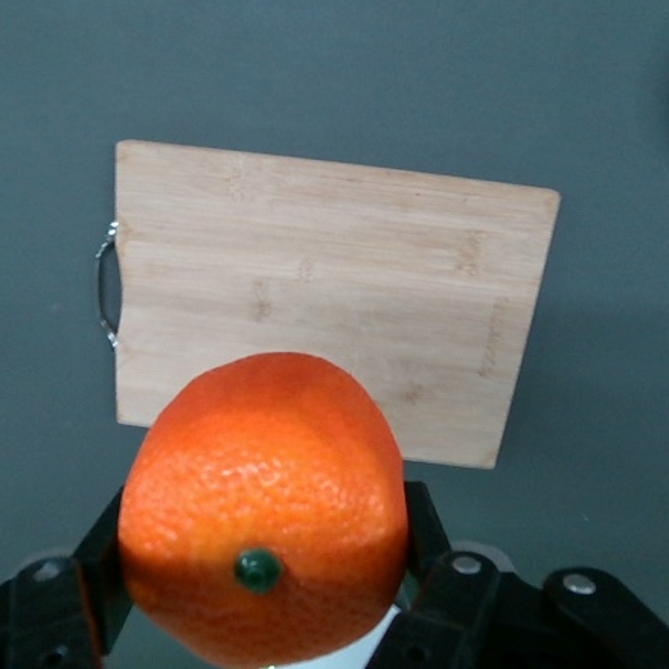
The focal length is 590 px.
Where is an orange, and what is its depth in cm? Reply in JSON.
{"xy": [262, 517], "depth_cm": 11.6}
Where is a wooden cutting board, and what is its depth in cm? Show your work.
Position in the image: (401, 276)
Opposite edges: (121, 279), (528, 330)
Apparent span = √((528 − 121)² + (330 − 279)²) = 410 px
Real span ≈ 32.5 cm
Distance from the camera = focal length × real span / apparent span = 590 × 32.5 / 410 = 46.8 cm
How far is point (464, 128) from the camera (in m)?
0.43
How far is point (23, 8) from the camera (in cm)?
42.1
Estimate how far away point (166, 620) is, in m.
0.12
